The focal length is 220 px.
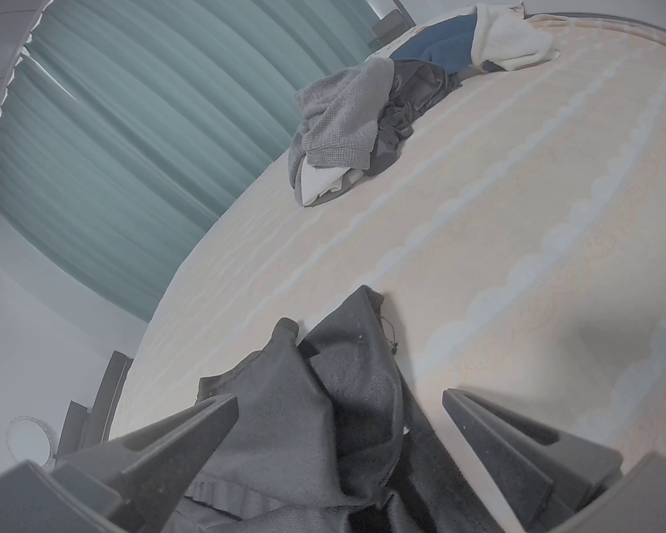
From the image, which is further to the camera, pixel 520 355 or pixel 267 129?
pixel 267 129

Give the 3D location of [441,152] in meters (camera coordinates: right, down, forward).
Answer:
(0.111, -0.118, 0.207)

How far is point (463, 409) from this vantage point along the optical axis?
0.07 m

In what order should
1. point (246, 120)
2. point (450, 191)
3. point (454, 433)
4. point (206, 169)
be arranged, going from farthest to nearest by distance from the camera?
1. point (206, 169)
2. point (246, 120)
3. point (450, 191)
4. point (454, 433)

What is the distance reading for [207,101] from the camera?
1.10m

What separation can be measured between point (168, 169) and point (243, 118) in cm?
62.3

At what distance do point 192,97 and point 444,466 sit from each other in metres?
1.75

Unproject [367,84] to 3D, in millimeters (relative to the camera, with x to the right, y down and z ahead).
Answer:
(44, -232, 243)

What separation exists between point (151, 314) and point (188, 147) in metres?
1.79

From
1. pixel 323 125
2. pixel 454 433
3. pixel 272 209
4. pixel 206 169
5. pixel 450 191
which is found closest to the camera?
pixel 454 433

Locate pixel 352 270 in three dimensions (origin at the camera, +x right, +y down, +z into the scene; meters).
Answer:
(0.016, 0.003, 0.190)

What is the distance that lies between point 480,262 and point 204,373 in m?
0.33

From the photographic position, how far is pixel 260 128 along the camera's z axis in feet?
4.17

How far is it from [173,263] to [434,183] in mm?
2122

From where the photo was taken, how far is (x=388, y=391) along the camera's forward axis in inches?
3.94

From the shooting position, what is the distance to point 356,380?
4.26 inches

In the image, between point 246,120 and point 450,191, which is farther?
point 246,120

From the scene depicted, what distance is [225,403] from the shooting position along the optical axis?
79 mm

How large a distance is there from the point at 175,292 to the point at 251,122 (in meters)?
1.09

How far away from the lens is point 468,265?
0.12 meters

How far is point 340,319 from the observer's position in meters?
0.13

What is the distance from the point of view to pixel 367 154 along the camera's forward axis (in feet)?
0.81
